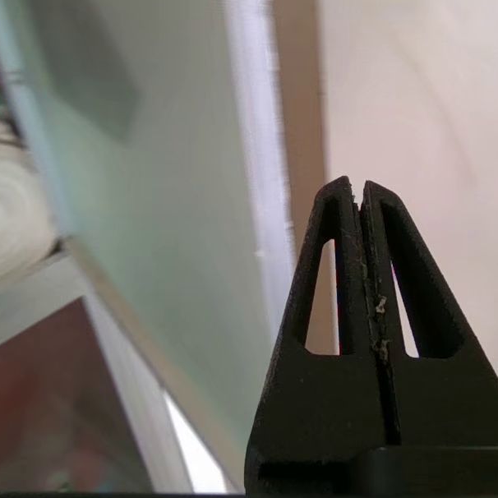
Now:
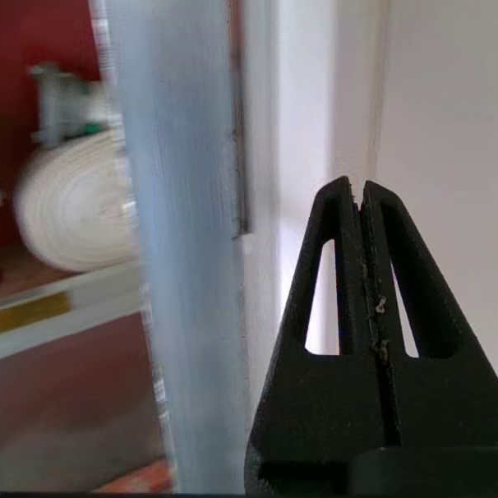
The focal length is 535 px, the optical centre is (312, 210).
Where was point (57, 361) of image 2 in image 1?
out of view
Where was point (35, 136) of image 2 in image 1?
out of view
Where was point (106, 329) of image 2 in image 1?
out of view
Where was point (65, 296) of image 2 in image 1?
out of view
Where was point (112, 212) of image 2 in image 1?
out of view
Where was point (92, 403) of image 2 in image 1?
out of view
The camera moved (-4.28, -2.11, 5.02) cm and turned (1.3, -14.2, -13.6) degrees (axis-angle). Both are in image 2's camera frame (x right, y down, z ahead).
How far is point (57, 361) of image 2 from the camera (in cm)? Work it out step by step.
Same point in image 1: out of view, so can't triangulate
Depth by eye: about 71.2 cm
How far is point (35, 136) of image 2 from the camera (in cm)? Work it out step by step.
Same point in image 1: out of view, so can't triangulate
Depth by eye: about 70.3 cm
